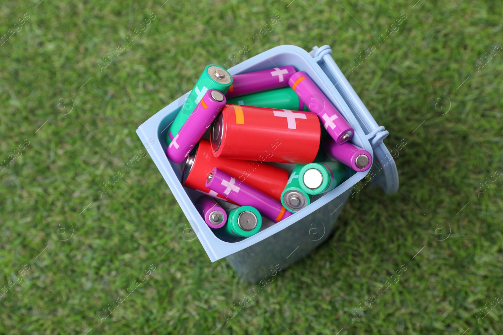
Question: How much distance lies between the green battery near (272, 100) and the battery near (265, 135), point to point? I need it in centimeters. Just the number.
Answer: 3.2

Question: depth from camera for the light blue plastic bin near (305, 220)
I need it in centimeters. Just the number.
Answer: 25.0

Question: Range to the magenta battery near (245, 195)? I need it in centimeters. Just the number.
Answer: 23.8

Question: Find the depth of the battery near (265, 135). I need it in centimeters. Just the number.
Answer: 22.9

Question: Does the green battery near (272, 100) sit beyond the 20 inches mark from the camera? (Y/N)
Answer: N

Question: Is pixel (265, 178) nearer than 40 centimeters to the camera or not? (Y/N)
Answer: Y

